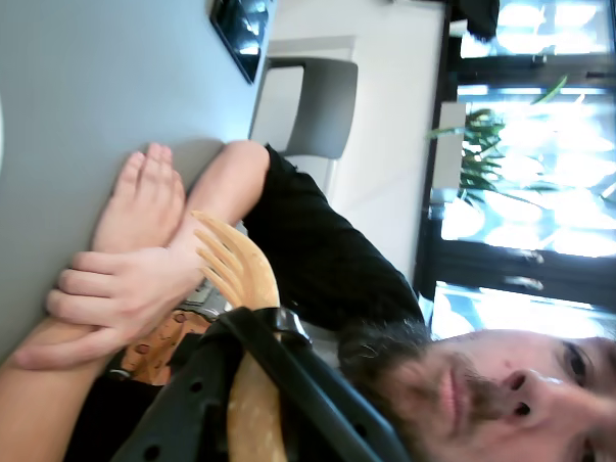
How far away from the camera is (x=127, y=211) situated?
300 mm

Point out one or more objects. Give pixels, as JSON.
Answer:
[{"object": "fork", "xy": [235, 271]}]

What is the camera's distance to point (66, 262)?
26.7cm

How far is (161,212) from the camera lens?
0.318 metres

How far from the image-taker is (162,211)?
31.9 centimetres

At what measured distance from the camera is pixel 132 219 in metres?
0.300

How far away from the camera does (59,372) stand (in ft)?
0.727

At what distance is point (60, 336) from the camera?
22.7 centimetres

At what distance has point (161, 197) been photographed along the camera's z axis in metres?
0.322
